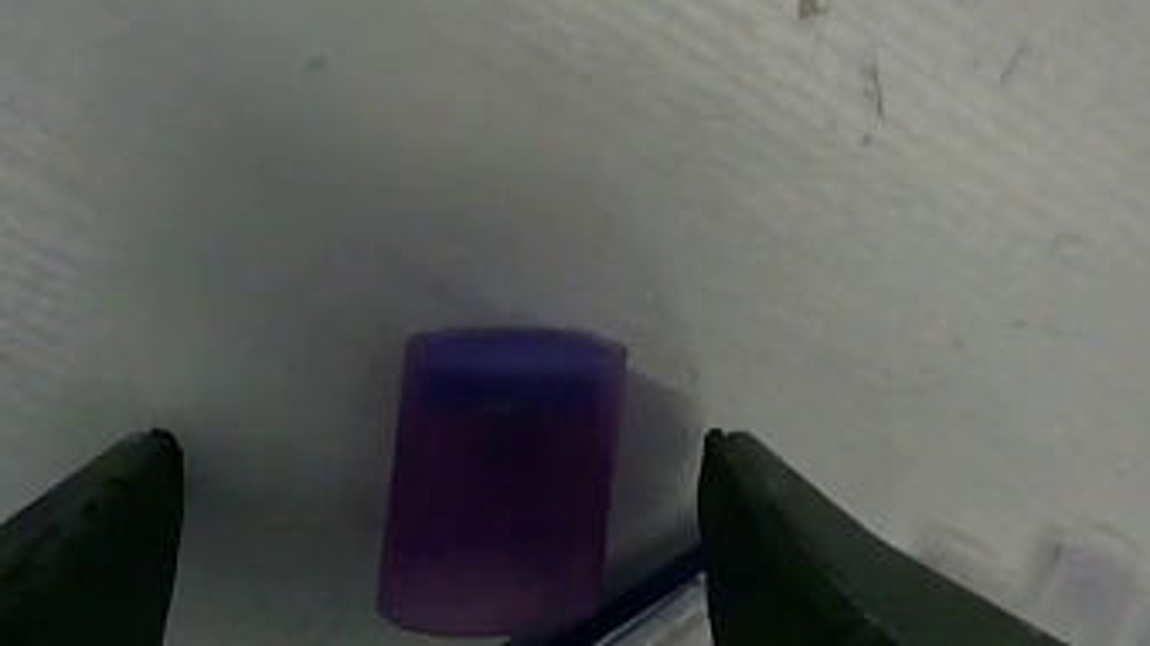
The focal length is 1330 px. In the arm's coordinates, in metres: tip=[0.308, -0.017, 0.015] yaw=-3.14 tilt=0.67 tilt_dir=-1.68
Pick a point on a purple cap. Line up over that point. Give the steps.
Purple cap: pixel (505, 416)
Where the gripper would land: (458, 467)
Error right in the image ≈ 0.005 m
Error up in the image ≈ 0.006 m
Image right, in the arm's axes = (cos(yaw), sin(yaw)) = (cos(-3.14), sin(-3.14)) = (-1.000, -0.002)
Image up, in the arm's axes = (-sin(yaw), cos(yaw)) = (0.002, -1.000)
Move = error right × image right + error up × image up = 0.005 × (-1.000, -0.002) + 0.006 × (0.002, -1.000) = (-0.005, -0.006) m
Goal = tip + move = (0.308, -0.017) + (-0.005, -0.006) = (0.303, -0.023) m
Distance to move = √((-0.005)² + (-0.006)²) = 0.008 m
Lined up before the move (within 0.02 m)? 0.008 < 0.02, so yes
